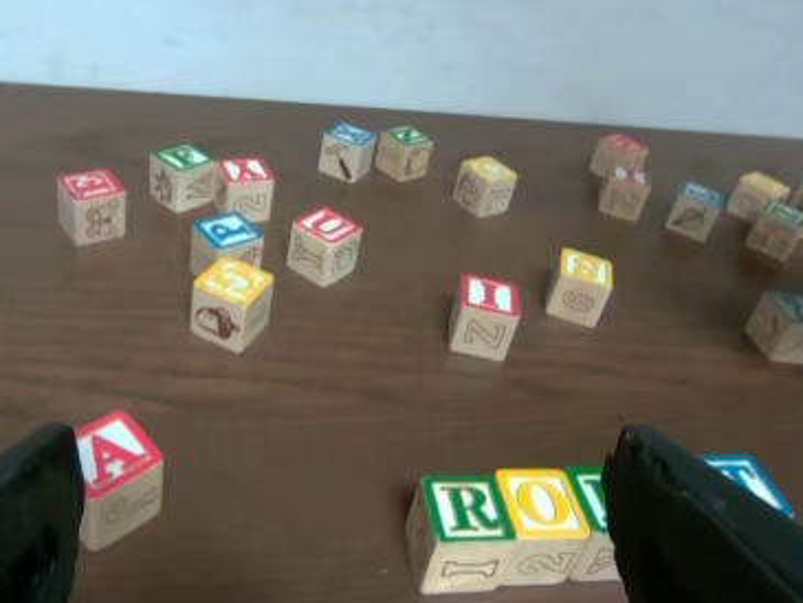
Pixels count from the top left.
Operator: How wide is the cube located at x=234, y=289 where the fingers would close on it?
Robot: 1.6 in
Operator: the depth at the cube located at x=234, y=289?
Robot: 13.6 in
